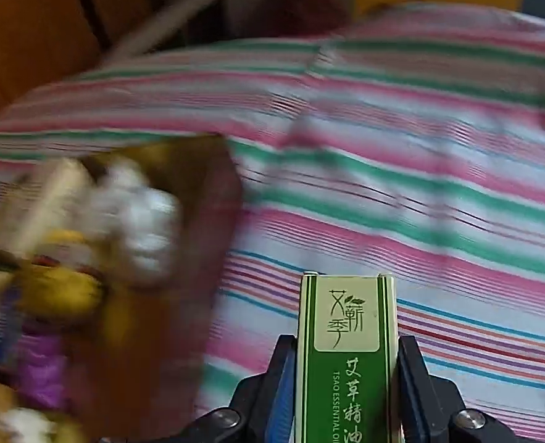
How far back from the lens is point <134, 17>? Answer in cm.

120.5 cm

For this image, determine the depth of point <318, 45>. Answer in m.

0.426 m

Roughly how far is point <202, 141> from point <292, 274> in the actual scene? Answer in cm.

11.9 cm

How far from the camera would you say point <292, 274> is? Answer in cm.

24.4 cm

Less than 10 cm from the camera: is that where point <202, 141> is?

No

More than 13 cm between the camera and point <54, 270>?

Yes

